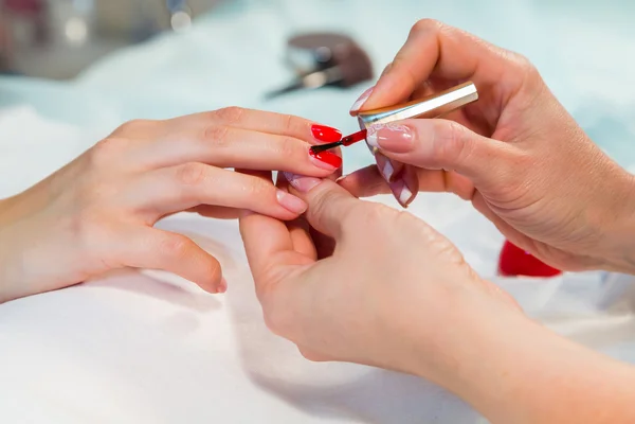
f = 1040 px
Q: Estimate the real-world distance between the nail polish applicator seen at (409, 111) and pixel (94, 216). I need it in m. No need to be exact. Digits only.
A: 0.13
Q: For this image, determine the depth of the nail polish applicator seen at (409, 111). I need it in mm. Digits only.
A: 402
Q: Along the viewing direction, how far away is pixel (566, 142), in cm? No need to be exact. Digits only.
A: 43
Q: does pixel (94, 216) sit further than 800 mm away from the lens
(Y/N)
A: N
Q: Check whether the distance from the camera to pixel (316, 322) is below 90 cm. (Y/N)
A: Y
